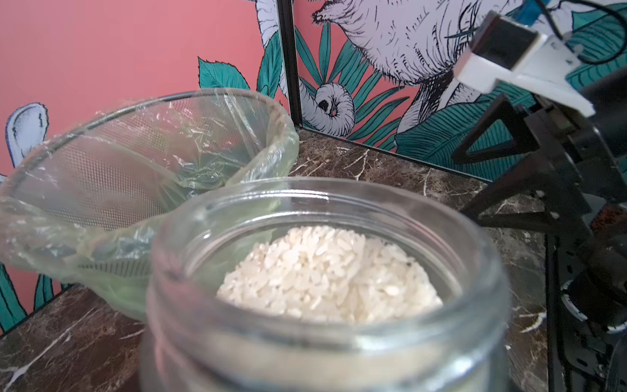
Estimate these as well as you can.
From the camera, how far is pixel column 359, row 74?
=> 69.9 centimetres
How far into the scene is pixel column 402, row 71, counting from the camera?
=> 62.7 centimetres
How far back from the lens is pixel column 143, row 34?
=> 47.3 centimetres
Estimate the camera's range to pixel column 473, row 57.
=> 17.6 centimetres
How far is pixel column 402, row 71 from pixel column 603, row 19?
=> 34.9 centimetres
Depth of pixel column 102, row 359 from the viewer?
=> 38.7 centimetres
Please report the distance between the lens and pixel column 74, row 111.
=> 42.9 centimetres
